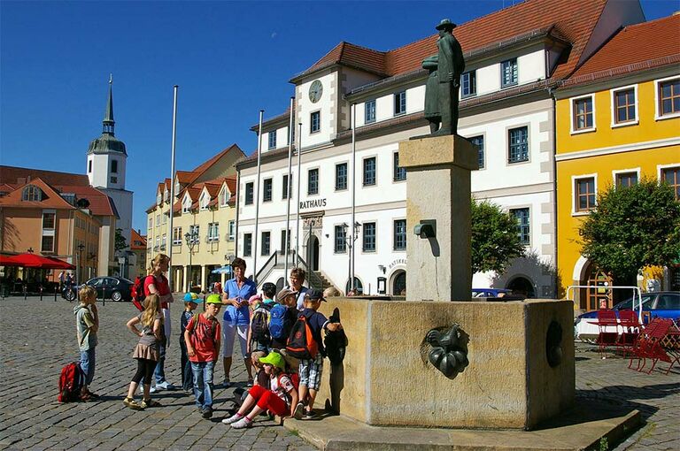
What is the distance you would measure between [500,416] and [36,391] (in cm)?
621

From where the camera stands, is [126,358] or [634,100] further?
[634,100]

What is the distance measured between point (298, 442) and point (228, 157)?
219 ft

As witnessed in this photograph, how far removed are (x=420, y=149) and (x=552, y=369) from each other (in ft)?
9.67

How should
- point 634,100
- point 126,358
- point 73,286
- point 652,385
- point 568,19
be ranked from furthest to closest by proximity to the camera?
point 73,286
point 568,19
point 634,100
point 126,358
point 652,385

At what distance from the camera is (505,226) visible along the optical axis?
89.4 feet

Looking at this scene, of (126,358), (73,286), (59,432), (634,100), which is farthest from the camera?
(73,286)

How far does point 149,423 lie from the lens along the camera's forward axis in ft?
24.5

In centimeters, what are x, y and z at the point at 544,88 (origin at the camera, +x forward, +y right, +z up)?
(2788, 846, 567)

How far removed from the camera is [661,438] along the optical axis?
705 centimetres

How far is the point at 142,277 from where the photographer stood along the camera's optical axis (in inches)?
380

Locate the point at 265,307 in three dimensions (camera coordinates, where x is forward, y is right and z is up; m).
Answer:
(9.12, -1.01, -1.11)

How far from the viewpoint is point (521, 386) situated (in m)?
6.80

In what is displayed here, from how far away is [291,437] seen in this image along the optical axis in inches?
273

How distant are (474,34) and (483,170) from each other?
921 centimetres

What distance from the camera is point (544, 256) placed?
1091 inches

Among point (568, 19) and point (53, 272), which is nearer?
point (568, 19)

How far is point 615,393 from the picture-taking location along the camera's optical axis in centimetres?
991

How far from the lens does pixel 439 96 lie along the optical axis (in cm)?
846

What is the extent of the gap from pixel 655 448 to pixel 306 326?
3760 millimetres

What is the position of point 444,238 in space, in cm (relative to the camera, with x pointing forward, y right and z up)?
(793, 123, -15)

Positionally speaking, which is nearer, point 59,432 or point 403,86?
point 59,432

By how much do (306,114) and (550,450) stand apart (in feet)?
119
